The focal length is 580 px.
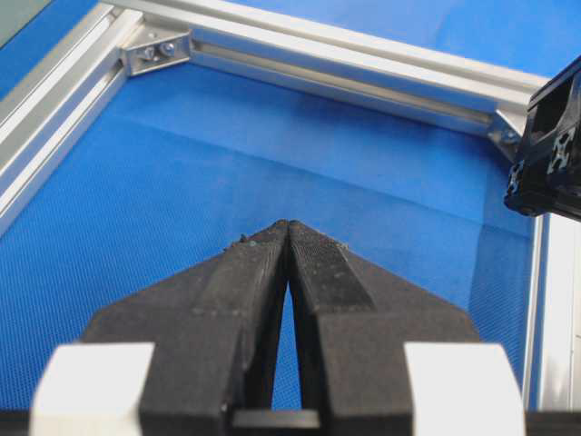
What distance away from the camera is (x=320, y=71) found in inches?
12.53

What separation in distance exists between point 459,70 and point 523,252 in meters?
0.10

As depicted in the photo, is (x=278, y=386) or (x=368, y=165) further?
(x=368, y=165)

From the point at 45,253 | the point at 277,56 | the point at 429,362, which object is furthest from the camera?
the point at 277,56

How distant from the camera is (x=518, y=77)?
298mm

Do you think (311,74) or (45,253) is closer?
(45,253)

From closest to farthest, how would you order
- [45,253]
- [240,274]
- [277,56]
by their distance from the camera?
[240,274] < [45,253] < [277,56]

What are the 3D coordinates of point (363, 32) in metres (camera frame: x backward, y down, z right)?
(-0.374, -0.118, 0.054)

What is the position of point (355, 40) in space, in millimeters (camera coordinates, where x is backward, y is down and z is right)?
(-310, -93, 40)

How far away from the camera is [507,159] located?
0.30 metres

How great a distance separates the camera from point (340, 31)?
1.031 feet

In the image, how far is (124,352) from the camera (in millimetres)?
69

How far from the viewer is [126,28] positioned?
12.36 inches

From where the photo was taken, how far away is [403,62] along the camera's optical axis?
1.006 feet

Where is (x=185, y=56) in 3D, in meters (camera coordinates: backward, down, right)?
(-0.334, -0.091, -0.055)

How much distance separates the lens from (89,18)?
1.040 ft

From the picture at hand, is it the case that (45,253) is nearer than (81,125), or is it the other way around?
(45,253)

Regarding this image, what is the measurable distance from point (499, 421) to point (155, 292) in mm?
51

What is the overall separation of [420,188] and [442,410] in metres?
0.24

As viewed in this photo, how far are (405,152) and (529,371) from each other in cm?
12.7

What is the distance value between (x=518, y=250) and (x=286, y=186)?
114 mm

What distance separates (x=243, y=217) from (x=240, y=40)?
4.10 inches

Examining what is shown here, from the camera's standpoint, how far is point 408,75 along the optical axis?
297 millimetres
